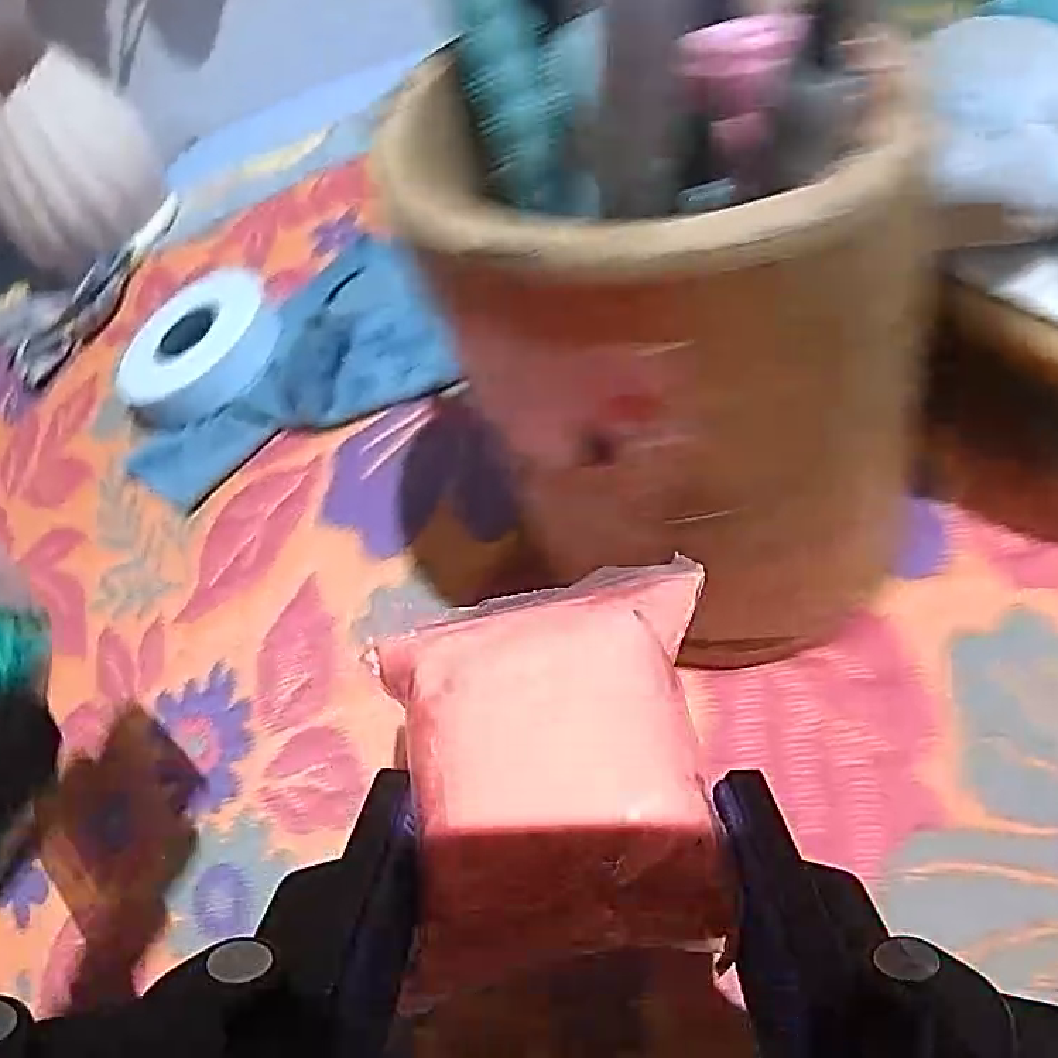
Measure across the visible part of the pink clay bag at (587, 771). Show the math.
Actual span ≈ 3.7 cm
Edge pixels: (412, 796), (696, 756)
Apparent span = √((696 - 412)² + (796 - 756)²) = 287 px
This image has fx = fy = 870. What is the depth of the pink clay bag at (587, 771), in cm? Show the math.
Depth = focal length × actual span / apparent span = 870 × 3.7 / 287 = 11.2 cm
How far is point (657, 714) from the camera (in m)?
0.112
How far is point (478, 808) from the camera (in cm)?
10.5
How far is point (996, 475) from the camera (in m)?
0.203
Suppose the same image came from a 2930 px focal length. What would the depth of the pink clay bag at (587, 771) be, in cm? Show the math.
Depth = focal length × actual span / apparent span = 2930 × 3.7 / 287 = 37.8 cm
